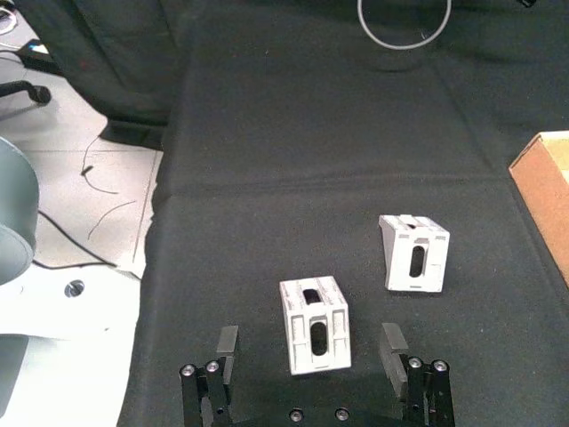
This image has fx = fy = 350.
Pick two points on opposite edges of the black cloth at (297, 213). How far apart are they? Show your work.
Real size ≈ 27.6 cm
Edges: (155, 213), (527, 213)
Size in pixels = 527 − 155 = 372 px
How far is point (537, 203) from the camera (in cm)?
24.9
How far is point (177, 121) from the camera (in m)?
0.303
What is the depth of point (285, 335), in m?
0.210
